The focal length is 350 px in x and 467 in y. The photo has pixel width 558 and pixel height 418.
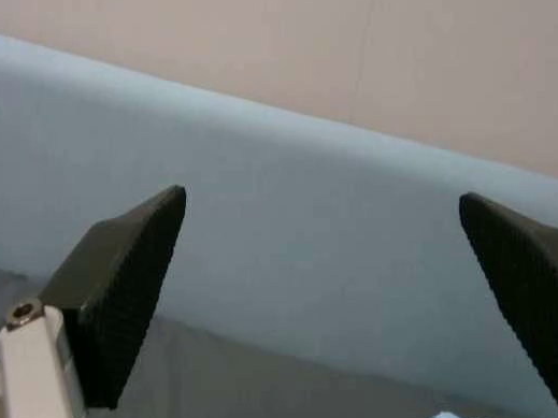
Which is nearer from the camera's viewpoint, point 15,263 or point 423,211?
point 423,211

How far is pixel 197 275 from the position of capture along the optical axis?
2.207 feet

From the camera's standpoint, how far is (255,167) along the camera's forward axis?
1.940 ft

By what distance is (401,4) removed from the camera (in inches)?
22.77

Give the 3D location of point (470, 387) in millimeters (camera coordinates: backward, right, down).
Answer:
(-614, 342, 239)

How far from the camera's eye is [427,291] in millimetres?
580

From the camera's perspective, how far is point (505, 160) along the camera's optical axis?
0.616m

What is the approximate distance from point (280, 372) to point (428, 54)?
494mm

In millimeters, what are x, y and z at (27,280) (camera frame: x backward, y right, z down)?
(-732, -513, 110)

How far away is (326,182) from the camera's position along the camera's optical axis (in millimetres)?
571

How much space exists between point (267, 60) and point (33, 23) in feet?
1.572

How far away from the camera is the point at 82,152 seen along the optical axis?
2.149 ft

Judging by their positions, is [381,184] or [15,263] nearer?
[381,184]

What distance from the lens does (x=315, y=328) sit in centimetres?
64.7

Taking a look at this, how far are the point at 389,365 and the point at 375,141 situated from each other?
30.9 cm

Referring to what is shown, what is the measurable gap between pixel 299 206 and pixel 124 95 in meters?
0.342

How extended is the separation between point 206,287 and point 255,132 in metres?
0.246

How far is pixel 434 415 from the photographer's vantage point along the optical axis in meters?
0.604

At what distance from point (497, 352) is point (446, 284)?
5.22 inches

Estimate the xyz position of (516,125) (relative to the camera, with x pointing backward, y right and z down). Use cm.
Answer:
(-59.7, 41.8, -11.1)
